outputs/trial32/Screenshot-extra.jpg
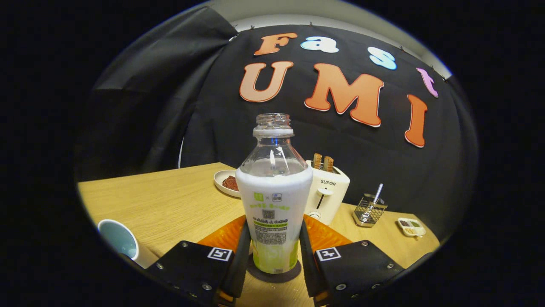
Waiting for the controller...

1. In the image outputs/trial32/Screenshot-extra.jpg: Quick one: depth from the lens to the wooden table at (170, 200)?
9.2 inches
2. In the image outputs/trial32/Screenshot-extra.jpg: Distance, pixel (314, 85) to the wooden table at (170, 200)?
27.2 inches
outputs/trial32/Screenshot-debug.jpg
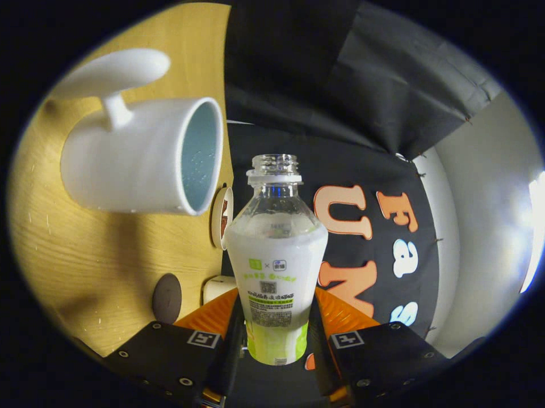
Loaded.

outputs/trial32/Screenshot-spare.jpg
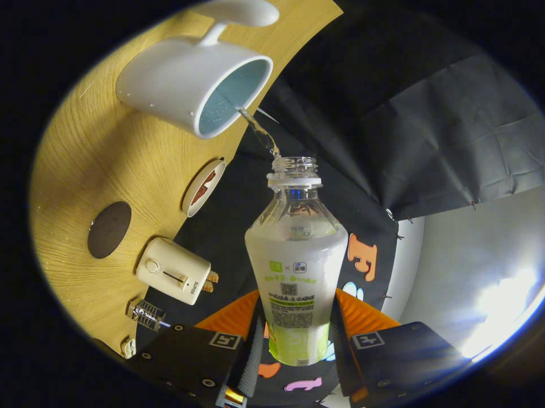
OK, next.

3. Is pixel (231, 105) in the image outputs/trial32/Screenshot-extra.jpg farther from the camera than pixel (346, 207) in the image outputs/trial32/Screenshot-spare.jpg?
nope
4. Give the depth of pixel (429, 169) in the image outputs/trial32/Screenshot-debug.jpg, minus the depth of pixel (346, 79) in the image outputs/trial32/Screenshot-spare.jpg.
33.7 inches
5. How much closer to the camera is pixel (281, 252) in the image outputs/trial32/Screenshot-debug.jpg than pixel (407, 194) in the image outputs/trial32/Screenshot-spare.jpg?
40.8 inches
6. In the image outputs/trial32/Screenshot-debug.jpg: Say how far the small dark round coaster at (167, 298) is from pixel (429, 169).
94.0 inches
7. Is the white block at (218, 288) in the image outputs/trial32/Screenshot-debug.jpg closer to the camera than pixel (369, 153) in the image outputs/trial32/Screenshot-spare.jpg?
yep
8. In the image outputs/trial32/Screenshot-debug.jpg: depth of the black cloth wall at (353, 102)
32.7 inches
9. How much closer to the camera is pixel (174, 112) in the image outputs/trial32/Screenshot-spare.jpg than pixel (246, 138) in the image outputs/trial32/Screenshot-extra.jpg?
24.4 inches
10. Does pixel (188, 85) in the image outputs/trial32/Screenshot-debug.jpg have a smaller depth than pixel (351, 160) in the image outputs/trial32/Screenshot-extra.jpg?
yep
